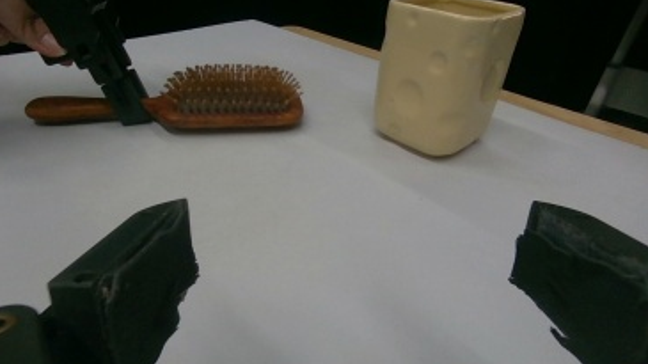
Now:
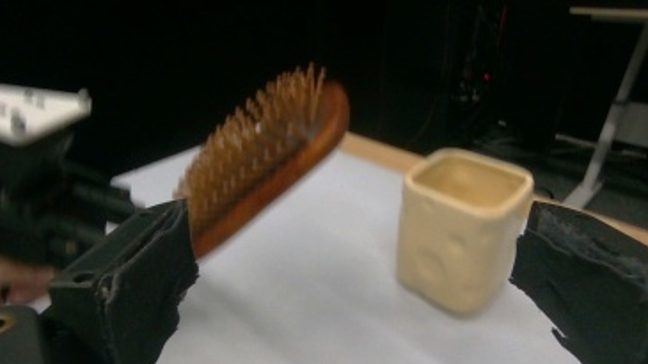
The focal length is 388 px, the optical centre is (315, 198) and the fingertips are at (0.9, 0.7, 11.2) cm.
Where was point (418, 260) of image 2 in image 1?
[396, 94]
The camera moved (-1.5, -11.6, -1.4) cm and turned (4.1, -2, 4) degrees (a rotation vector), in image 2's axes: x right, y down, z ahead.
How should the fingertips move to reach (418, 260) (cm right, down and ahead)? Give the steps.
Match in image 1: (396, 94)
Lens distortion: small
Corrected for the turn = (396, 94) rotated by (-4.1, 2, -4) degrees = (402, 117)
Parallax in y = 117 - 260 = -143 px
Pixels from centre = 117 - 198 = -81 px
Depth = (focal length * move down - pixels from centre * move ahead) / parallax = (388 * (-11.6) - (-81) * (-1.4)) / (-143) = (-4500.8 - 113.4) / (-143) = -4614.2 / (-143) = 32.3 cm
Right of the camera = (x - centre x) * depth / focal length = (418 - 315) * 32.3 / 388 = 8.6 cm
Down from the camera = (y - centre y) * depth / focal length = (260 - 198) * 32.3 / 388 = 5.2 cm
From the fingertips = (right, down, depth) - fingertips = (8.6, 5.2, 32.3) - (0.9, 0.7, 11.2) = (7.7, 4.5, 21.1) cm
If I closed now, would that point be between the fingertips? no
